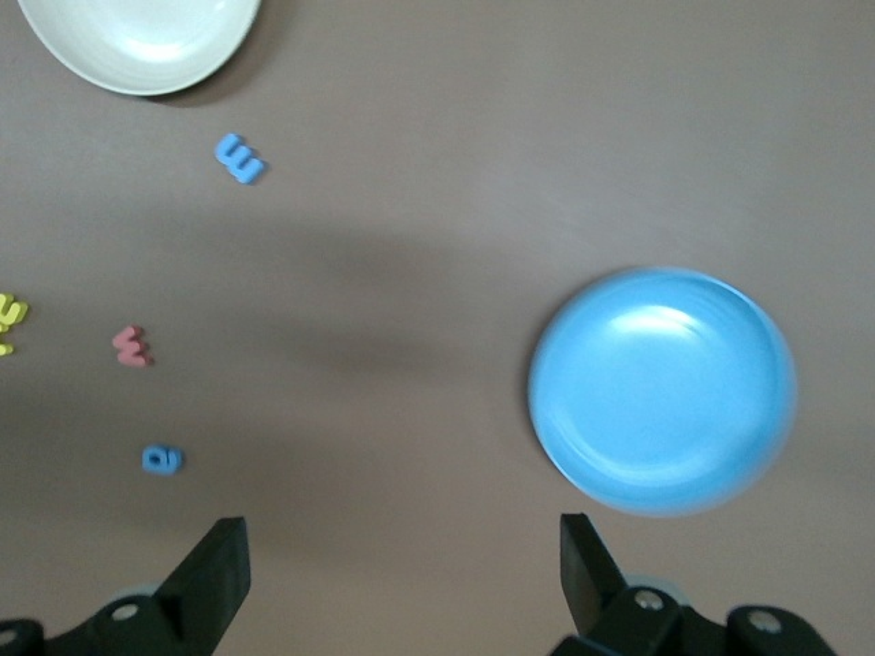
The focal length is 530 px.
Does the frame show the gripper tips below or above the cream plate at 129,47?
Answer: below
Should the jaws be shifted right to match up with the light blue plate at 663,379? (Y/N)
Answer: Y
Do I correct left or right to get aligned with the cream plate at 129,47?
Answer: left
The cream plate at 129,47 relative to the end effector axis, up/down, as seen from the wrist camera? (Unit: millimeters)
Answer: up: 254 millimeters
